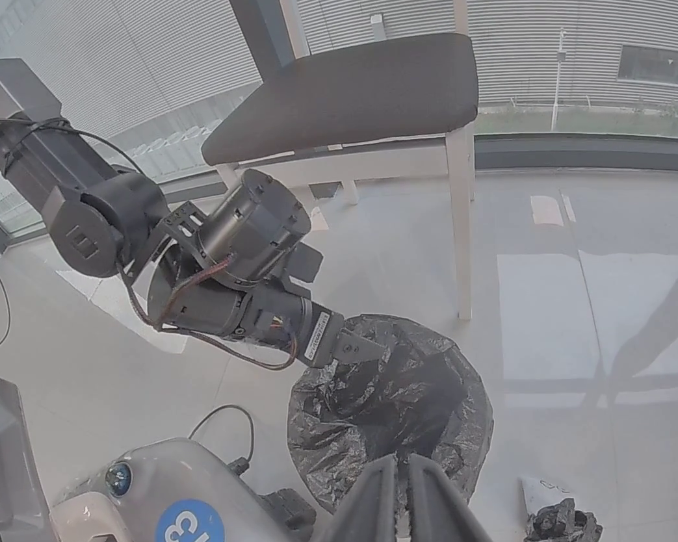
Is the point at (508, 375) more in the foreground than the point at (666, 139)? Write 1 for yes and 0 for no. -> 1
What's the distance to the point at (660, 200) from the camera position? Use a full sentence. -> Seen from the camera, the point at (660, 200) lies at a depth of 0.636 metres.
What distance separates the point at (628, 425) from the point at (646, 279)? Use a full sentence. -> The actual distance between the point at (628, 425) and the point at (646, 279) is close to 0.333 metres.
